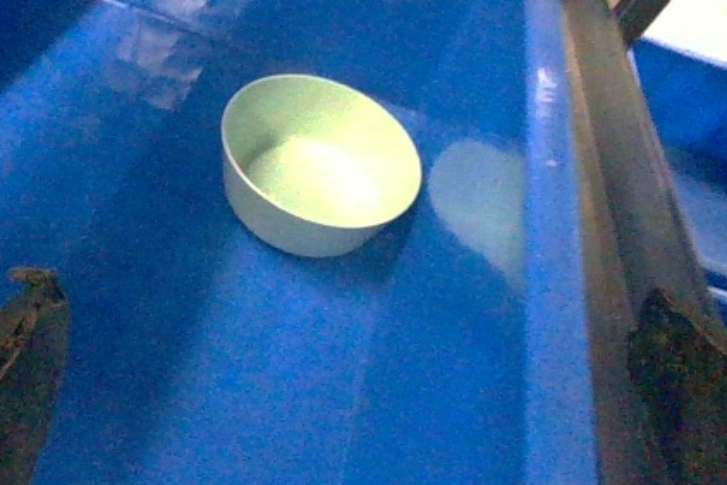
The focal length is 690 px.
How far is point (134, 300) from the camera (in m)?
0.353
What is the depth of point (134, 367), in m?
0.327
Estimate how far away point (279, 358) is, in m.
0.348
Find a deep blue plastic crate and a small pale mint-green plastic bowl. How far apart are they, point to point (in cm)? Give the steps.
Deep blue plastic crate: pixel (4, 2), depth ≈ 48.8 cm
Small pale mint-green plastic bowl: pixel (320, 165), depth ≈ 45.0 cm
Offset in the image plane ≈ 25.2 cm
Depth offset = 48.8 − 45.0 = 3.8 cm
Straight-line distance = √(offset in the image plane² + depth offset²) = √(25.2² + 3.8²) = 25.5 cm
